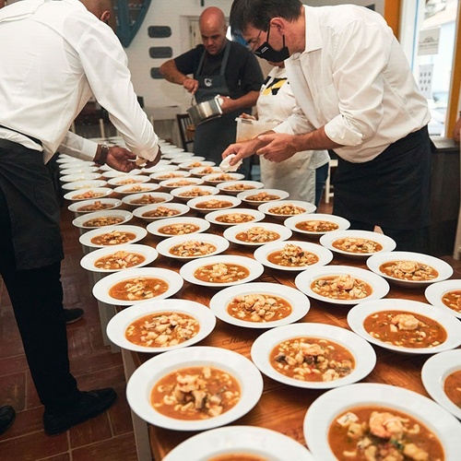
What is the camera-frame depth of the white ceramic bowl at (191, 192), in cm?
280.5
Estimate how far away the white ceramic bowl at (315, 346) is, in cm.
110.2
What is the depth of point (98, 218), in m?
2.351
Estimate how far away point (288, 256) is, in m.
1.757
